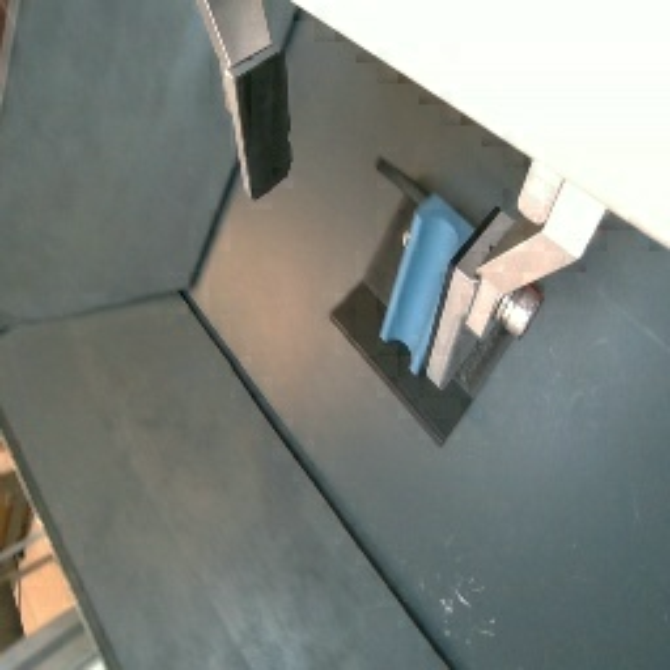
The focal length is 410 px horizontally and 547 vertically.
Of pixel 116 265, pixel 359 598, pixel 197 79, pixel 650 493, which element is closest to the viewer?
pixel 650 493

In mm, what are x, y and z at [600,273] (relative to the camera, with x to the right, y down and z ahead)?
(187, -32, 277)

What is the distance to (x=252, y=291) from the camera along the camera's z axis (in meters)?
0.429

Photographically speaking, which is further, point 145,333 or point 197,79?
point 145,333

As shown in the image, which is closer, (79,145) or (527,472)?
(527,472)

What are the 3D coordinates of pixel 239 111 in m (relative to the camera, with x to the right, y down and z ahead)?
(-0.031, -0.059, 0.143)

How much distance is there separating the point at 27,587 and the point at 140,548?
7.997 ft

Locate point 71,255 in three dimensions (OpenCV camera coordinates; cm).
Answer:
(-27.7, -6.5, 43.9)

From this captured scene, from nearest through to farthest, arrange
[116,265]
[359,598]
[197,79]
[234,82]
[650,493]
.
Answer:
[234,82], [650,493], [359,598], [197,79], [116,265]

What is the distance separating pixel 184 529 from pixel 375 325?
227mm

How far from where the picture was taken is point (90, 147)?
40.0 cm

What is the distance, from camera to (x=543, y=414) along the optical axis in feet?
0.986

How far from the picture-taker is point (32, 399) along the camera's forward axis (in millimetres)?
427

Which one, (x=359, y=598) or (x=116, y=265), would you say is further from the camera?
(x=116, y=265)

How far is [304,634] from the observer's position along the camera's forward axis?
1.141ft

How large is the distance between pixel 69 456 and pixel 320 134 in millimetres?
342

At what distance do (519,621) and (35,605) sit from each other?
103.16 inches

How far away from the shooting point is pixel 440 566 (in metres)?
0.347

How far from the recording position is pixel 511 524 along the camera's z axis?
1.039ft

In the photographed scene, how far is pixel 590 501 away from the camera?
0.948 ft

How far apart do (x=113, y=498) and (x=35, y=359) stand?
161 millimetres

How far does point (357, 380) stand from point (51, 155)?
343 mm

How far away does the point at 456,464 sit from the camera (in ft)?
1.098
